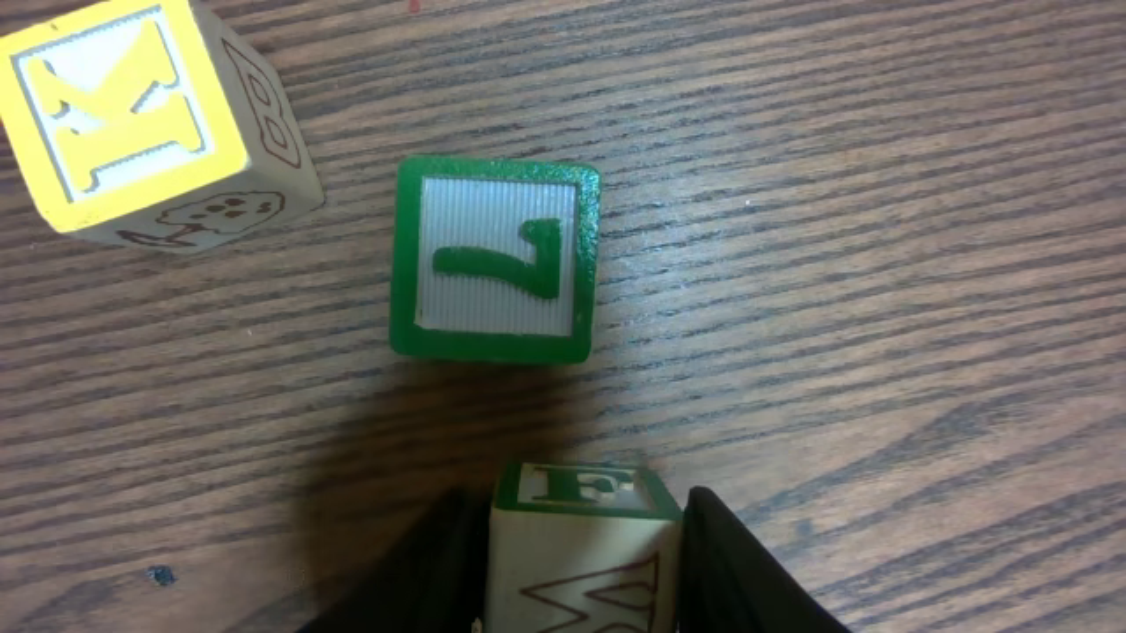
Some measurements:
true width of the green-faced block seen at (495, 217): 29mm
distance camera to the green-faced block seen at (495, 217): 83mm
